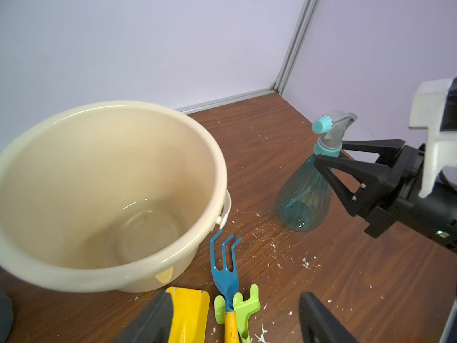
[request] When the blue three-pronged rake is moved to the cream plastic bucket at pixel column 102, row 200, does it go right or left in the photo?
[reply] left
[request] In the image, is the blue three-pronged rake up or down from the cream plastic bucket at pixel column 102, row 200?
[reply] down
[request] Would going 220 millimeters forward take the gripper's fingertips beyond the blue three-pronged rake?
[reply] yes
